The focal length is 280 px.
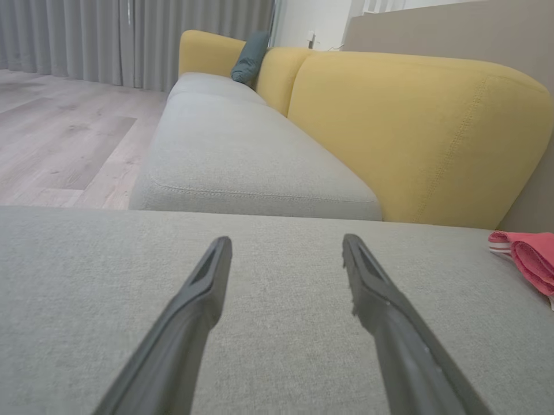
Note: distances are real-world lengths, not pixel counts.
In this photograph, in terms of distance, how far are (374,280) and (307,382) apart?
0.150m

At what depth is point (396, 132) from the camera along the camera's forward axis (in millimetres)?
726

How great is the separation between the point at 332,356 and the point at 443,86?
2.111 feet

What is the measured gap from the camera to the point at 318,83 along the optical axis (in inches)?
48.28

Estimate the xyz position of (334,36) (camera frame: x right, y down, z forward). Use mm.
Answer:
(366, -1082, 1790)

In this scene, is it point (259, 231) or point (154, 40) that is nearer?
point (259, 231)

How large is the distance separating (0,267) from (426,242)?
50.7 cm

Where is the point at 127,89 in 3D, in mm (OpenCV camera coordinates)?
(-1625, -1295, 3133)

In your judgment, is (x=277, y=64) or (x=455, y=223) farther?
(x=277, y=64)

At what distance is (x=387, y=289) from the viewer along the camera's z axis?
0.254ft

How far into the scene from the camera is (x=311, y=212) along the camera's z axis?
23.89 inches

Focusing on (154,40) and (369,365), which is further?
(154,40)

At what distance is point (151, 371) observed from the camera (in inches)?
2.20

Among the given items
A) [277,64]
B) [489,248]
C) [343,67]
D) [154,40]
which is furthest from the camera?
[154,40]

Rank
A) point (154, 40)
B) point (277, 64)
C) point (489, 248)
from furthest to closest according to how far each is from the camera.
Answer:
point (154, 40) > point (277, 64) > point (489, 248)

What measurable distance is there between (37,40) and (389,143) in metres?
3.816

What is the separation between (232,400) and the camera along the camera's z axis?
173 millimetres

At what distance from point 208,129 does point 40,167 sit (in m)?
0.899

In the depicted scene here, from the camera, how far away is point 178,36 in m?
3.172

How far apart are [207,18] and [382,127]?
3201mm

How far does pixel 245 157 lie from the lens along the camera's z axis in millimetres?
657

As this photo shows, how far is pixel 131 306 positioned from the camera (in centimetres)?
22.3

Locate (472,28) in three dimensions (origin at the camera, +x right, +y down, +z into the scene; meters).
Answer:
(0.613, -0.564, 0.861)
